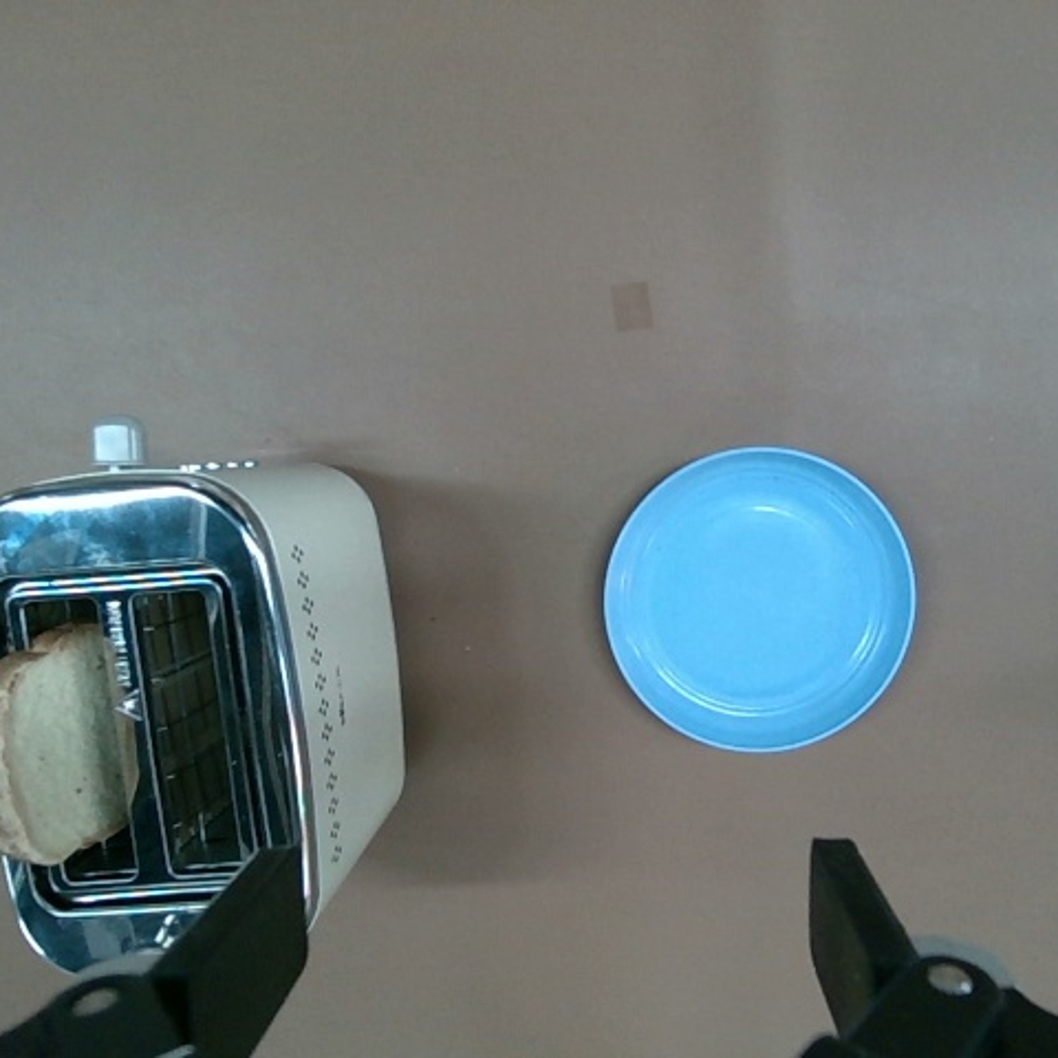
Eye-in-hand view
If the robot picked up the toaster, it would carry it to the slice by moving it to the left in the frame.
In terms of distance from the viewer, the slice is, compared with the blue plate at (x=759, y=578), closer.
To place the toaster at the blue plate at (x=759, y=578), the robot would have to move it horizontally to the right in the image.
